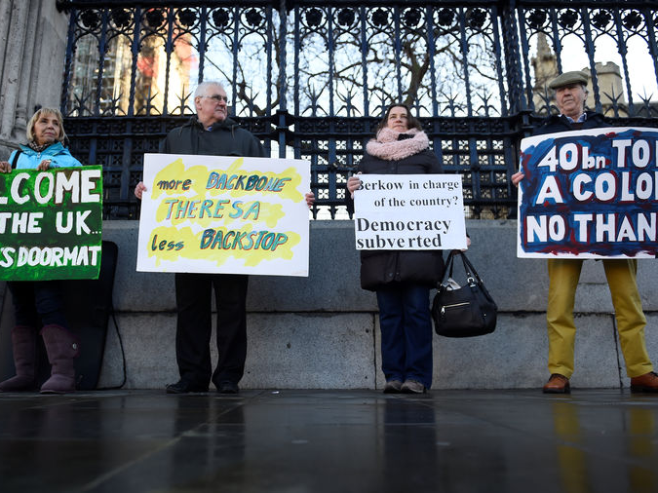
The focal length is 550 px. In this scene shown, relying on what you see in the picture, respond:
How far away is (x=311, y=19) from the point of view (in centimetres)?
558

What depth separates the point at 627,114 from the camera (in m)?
5.63

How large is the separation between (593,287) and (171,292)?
11.9ft

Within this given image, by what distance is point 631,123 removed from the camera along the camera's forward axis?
556 centimetres

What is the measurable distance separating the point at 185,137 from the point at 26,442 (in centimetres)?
320

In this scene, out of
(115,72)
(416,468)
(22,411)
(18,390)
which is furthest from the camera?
(115,72)

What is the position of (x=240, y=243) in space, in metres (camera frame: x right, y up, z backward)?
(-0.64, 0.02, -4.00)

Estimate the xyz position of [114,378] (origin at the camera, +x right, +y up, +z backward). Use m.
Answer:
(-1.78, -1.09, -4.53)

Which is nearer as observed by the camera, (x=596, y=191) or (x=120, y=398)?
(x=120, y=398)

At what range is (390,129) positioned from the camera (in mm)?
4190

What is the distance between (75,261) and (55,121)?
1.11 meters

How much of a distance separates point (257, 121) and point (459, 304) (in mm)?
2834

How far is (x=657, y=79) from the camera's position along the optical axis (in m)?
5.70

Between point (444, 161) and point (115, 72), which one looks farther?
point (115, 72)

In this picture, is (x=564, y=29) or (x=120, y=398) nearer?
(x=120, y=398)

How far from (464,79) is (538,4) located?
3.94ft

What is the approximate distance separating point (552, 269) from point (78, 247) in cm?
346

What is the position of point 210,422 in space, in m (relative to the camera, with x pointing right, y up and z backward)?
(-0.39, -0.58, -1.81)

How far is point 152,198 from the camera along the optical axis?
4.08 metres

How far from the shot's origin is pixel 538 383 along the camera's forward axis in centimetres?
463

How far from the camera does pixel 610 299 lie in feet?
15.8

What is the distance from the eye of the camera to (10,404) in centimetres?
250

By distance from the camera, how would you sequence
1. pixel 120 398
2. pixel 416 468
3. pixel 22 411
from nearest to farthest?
pixel 416 468
pixel 22 411
pixel 120 398
